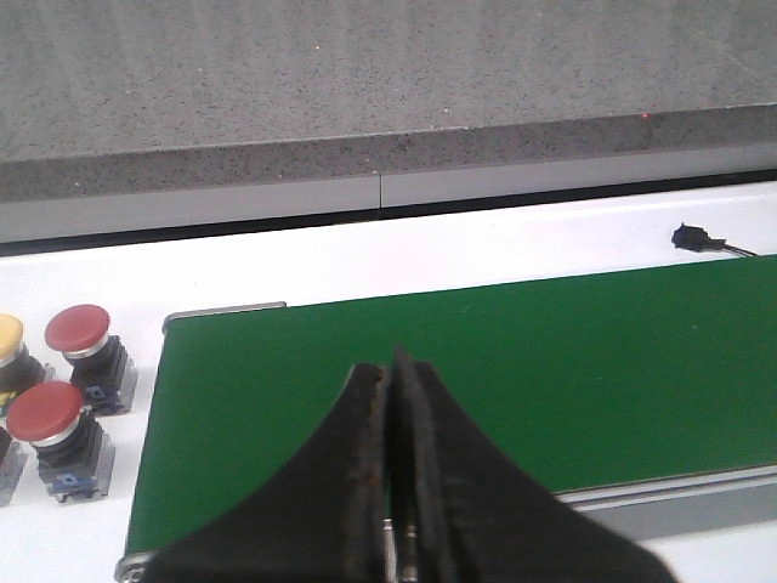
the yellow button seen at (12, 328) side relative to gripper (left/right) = left
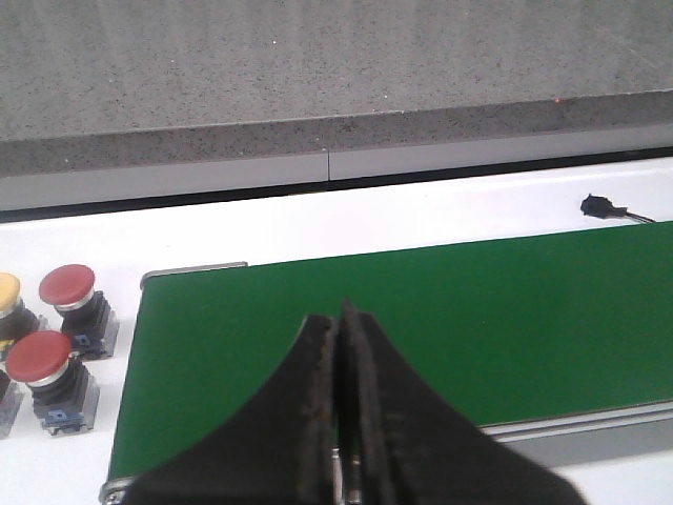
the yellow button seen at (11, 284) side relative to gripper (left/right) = left
